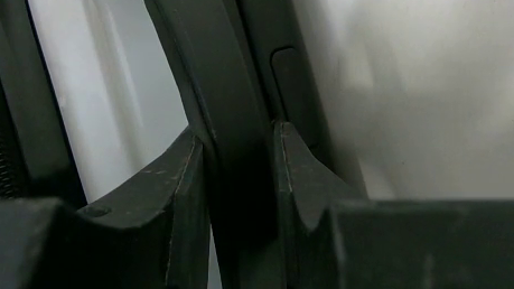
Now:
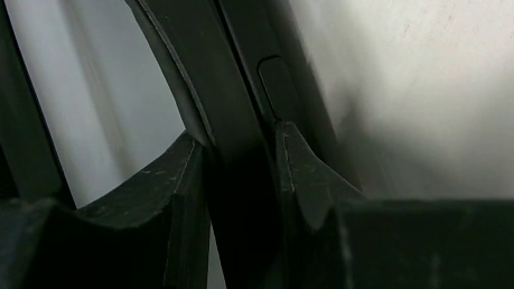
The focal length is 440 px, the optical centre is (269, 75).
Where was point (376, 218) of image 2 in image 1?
on the gripper
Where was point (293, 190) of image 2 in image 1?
on the gripper
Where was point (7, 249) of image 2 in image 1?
on the gripper
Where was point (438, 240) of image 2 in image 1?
on the gripper
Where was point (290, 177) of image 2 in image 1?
on the gripper
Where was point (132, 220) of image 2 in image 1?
on the gripper
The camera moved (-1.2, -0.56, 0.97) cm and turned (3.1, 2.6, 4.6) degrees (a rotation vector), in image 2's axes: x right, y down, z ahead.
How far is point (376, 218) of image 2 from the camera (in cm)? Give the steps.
Match in image 1: it moves with the camera, so can't triangulate
Depth by eye: about 3.4 cm
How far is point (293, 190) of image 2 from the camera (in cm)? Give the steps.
Match in image 1: it moves with the camera, so can't triangulate
Depth by eye: about 8.6 cm
